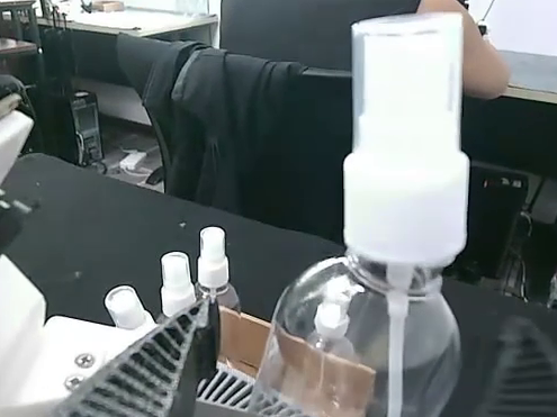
**delta depth the surface at (536, 166) vs the surface at (216, 260) (inches)? Tell me briefly.**
Roughly 48.2 inches farther from the camera.

**what depth is the box at pixel (245, 342) at
Measure in inches. Tell me briefly.**
16.6 inches from the camera.

**Please tell me the depth of the surface at (83, 263) as seen from the camera. Measure in inches. Tell me briefly.**
Looks like 21.4 inches.

**What's the camera's distance to the surface at (284, 130) (inches)? Tell me briefly.**
Estimated at 34.1 inches.

